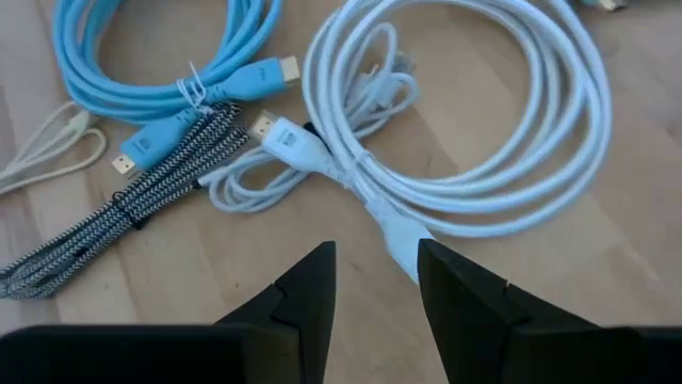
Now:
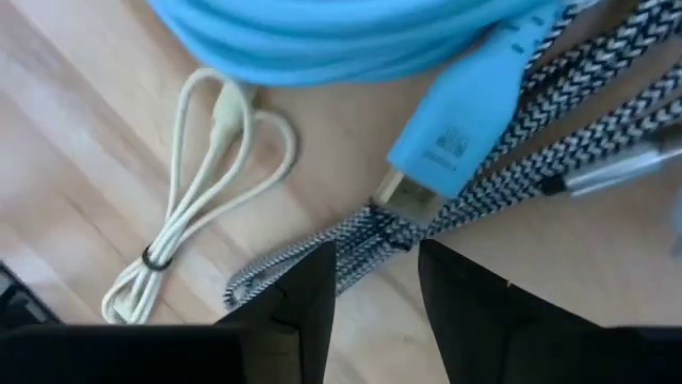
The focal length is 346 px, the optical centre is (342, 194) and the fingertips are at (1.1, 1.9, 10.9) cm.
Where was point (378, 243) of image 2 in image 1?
[118, 219]
